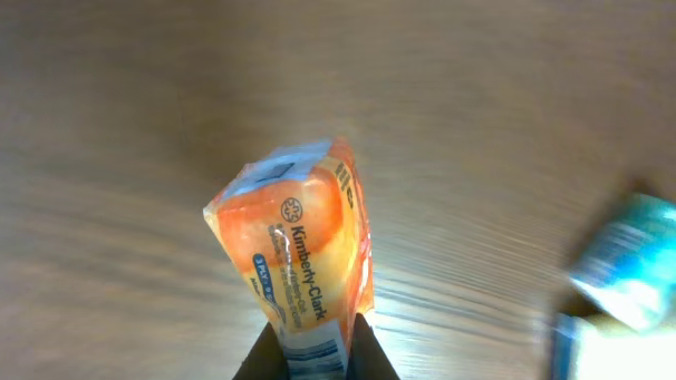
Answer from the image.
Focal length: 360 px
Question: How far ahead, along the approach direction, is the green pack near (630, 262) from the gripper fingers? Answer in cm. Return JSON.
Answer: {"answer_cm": 12.2}

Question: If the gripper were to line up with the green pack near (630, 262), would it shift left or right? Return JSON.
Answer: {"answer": "right"}

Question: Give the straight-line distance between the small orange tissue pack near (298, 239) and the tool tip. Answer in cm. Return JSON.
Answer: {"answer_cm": 4.7}

